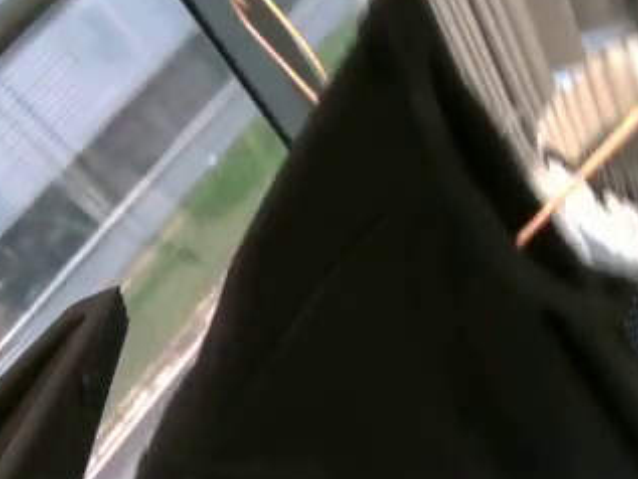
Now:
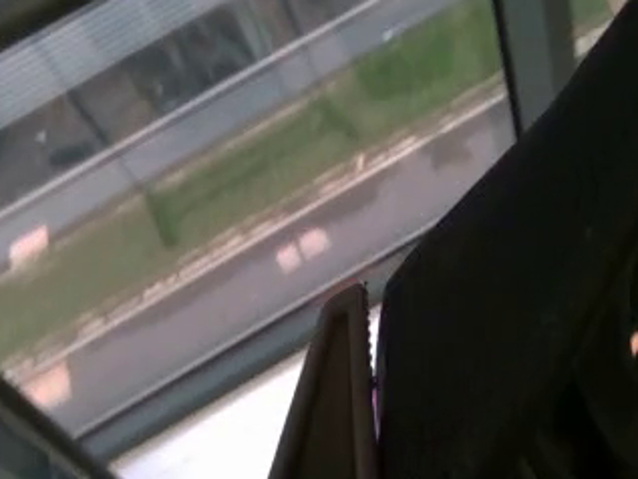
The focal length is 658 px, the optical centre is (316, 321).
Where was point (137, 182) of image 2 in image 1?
hidden
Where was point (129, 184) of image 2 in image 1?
hidden
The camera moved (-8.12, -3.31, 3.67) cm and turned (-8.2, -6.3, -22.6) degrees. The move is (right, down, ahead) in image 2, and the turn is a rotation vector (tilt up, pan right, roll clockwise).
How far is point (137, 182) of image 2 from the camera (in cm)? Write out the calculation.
Same point in image 1: hidden, so can't triangulate
Depth ~ 132.0 cm
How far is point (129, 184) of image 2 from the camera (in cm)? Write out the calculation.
Same point in image 1: hidden, so can't triangulate
Depth ~ 131.5 cm
